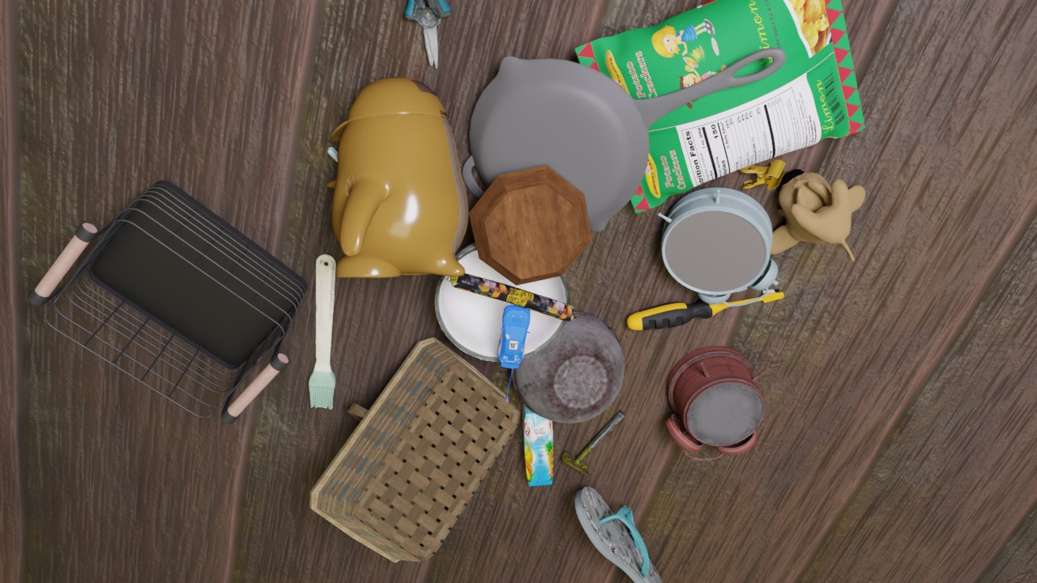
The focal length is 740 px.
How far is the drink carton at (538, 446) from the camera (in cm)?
99.3
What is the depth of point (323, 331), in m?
0.92
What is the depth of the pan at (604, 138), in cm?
75.4
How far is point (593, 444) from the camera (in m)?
1.00
